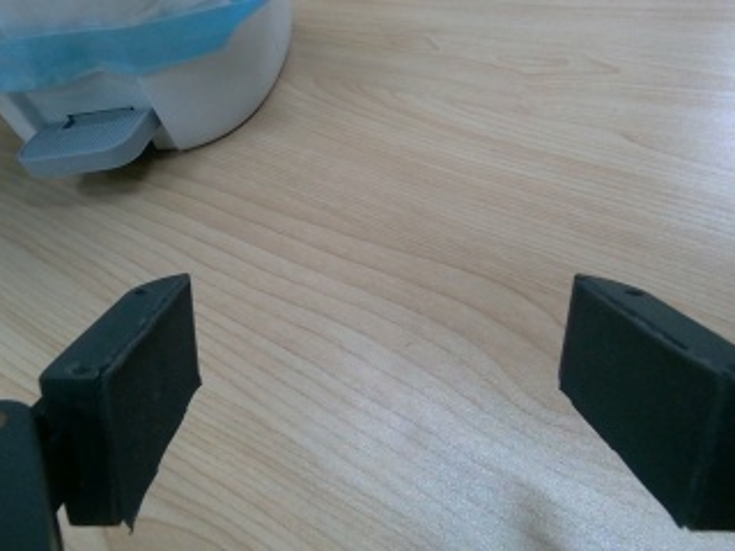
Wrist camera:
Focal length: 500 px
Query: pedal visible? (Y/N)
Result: Y
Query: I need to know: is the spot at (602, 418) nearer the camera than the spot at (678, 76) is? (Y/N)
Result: Y
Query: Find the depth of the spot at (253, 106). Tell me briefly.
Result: About 0.276 m.
